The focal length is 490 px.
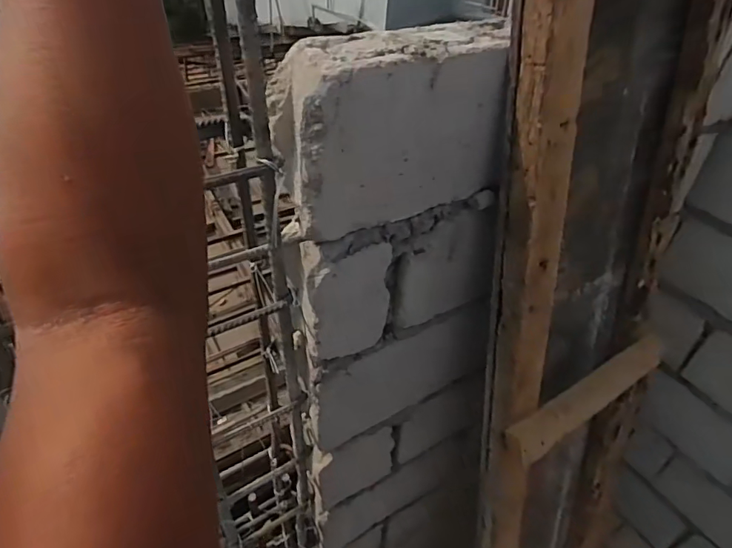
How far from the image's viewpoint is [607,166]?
74.1cm

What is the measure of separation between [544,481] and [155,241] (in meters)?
1.137

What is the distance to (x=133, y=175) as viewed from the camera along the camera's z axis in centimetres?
22.9

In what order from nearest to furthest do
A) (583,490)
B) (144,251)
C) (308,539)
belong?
1. (144,251)
2. (308,539)
3. (583,490)

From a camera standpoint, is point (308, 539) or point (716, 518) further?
point (716, 518)

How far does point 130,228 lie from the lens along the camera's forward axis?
22.8 centimetres

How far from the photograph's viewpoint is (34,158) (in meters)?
0.209

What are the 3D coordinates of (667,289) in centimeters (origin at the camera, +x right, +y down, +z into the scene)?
(76.3, 3.8, 124.9)

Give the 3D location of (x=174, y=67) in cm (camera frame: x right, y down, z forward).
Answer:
(-9.5, -10.3, 24.5)

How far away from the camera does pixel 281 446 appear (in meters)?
0.893

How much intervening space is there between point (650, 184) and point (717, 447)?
788mm

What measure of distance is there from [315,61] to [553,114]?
27.6 centimetres

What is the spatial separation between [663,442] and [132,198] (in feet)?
4.823

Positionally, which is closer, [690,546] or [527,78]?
[527,78]

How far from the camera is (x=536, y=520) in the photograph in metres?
1.193

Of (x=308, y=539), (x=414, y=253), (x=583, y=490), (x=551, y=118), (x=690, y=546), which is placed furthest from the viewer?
(x=690, y=546)

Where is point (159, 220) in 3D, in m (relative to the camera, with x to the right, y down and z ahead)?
(-0.101, -0.026, 0.240)

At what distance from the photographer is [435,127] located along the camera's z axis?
572 millimetres

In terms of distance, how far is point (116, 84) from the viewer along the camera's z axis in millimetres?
221

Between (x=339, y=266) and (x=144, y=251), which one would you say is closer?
(x=144, y=251)

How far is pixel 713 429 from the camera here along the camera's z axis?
3.875 ft

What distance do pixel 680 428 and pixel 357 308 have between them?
105.2 centimetres

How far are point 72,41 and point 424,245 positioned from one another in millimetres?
522
